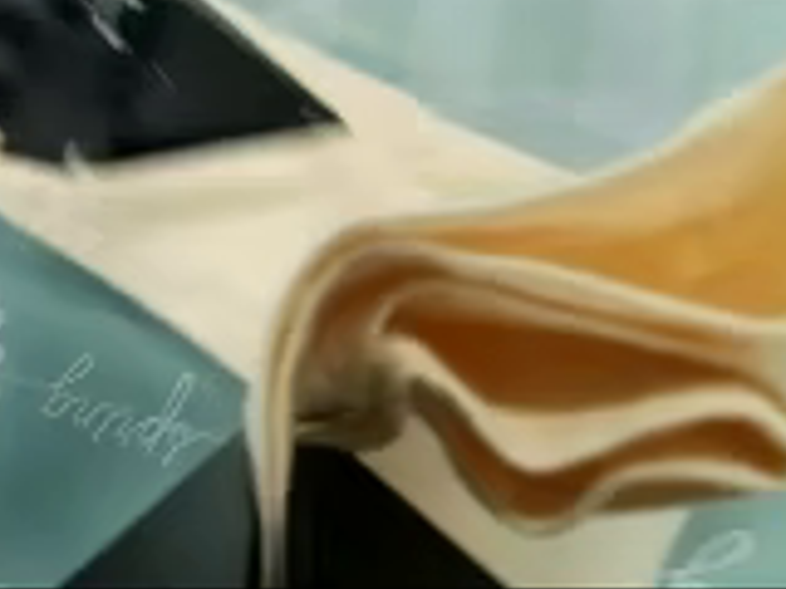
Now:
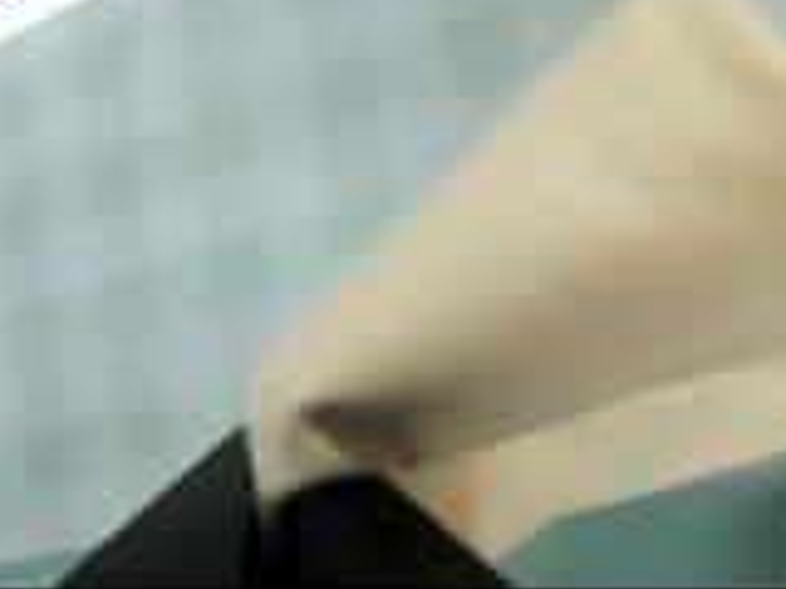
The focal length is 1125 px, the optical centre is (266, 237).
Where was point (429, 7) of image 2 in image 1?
out of view
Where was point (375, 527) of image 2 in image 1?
on the gripper
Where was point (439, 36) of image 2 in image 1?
out of view
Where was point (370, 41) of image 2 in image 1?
out of view
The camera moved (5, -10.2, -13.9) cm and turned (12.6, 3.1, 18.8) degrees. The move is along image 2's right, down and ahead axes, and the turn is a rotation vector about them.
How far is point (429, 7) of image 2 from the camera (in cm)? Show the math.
Same point in image 1: out of view, so can't triangulate
Depth by eye: about 58.8 cm
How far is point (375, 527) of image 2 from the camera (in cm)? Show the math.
Same point in image 1: it moves with the camera, so can't triangulate
Depth by eye: about 14.9 cm
